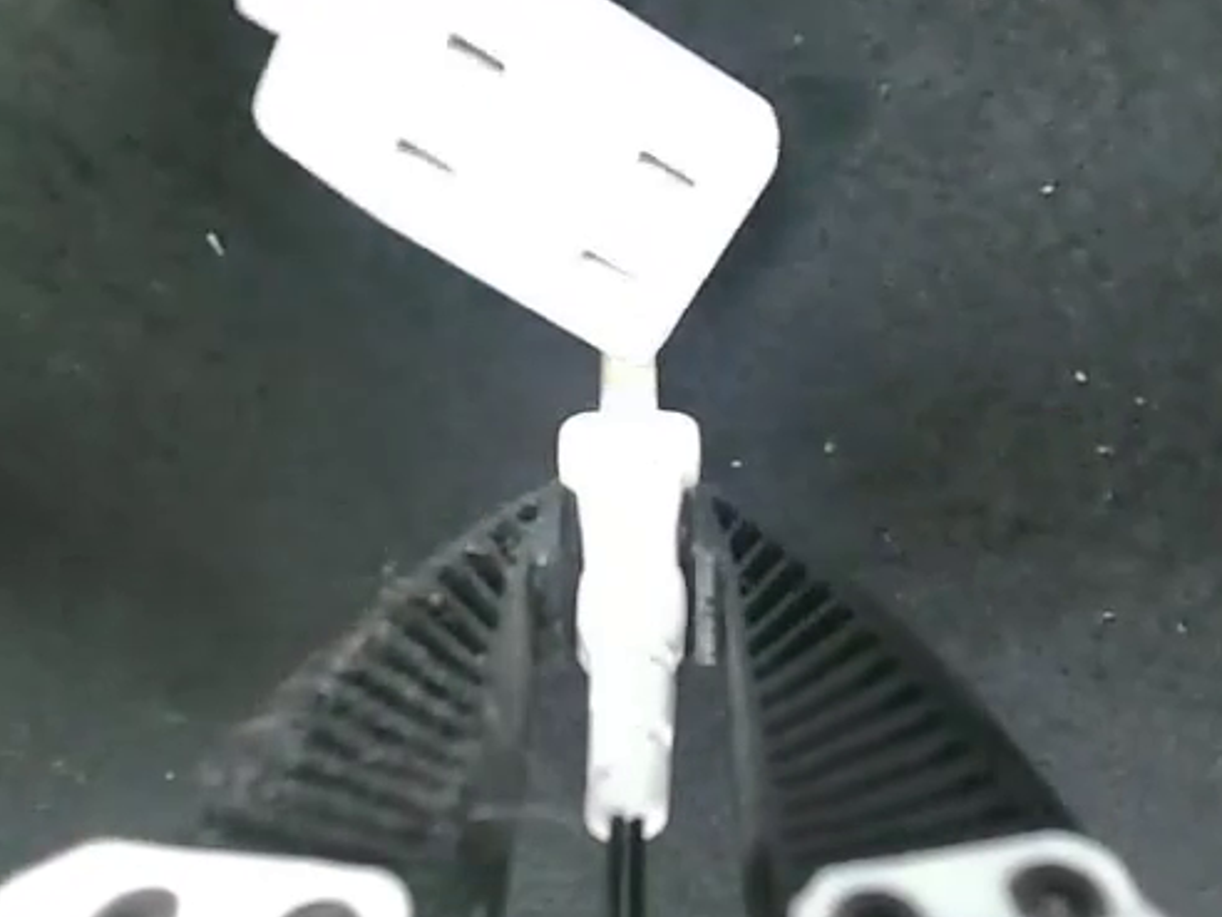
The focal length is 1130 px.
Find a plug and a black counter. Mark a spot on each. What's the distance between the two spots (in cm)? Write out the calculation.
Plug: at (634, 587), depth ≈ 12.2 cm
Black counter: at (1200, 167), depth ≈ 12.8 cm
Offset in the image plane ≈ 7.9 cm
Depth offset = 12.8 - 12.2 = 0.6 cm
Total distance = sqrt(offset in the image plane^2 + depth offset^2) = sqrt(7.9^2 + 0.6^2) = 7.9 cm
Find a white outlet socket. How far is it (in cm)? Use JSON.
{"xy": [515, 115], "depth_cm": 11.6}
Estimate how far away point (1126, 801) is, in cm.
17.2
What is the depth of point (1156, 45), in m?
0.122
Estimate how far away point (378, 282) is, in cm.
14.0
